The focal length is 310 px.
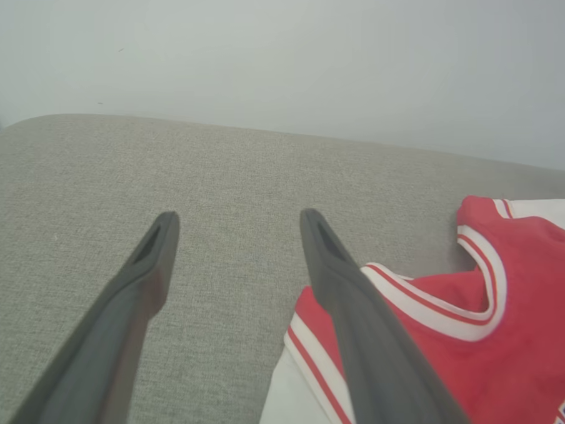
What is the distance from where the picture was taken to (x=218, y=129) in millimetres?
435

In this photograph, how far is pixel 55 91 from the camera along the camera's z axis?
22.69 inches

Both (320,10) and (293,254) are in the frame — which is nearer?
(293,254)

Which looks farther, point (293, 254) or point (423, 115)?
point (423, 115)

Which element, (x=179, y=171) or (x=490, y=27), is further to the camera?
(x=490, y=27)

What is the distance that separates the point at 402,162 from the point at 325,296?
37.0cm

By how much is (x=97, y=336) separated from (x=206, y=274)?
0.17m

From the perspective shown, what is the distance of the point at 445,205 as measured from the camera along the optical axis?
34.0 centimetres

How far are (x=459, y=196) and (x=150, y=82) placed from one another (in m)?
0.56

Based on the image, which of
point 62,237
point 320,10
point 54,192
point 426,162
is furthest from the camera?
point 320,10

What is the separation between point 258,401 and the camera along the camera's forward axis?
0.17m

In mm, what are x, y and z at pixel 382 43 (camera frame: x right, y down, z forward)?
(173, -295, 536)

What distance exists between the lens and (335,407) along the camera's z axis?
171mm

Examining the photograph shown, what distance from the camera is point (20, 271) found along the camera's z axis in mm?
202

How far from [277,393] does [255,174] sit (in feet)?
0.70

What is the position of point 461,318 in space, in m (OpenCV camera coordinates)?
(0.110, 0.065, 0.200)

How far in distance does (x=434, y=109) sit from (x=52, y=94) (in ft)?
2.56

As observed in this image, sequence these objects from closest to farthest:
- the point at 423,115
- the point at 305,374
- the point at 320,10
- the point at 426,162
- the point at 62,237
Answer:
1. the point at 305,374
2. the point at 62,237
3. the point at 426,162
4. the point at 320,10
5. the point at 423,115

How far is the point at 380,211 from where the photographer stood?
313 mm

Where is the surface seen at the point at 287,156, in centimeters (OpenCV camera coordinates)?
(0.5, -7.1, 38.5)

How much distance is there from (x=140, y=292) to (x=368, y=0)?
23.08 inches

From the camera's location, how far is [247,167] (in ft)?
1.12

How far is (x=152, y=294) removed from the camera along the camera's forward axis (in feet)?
0.25
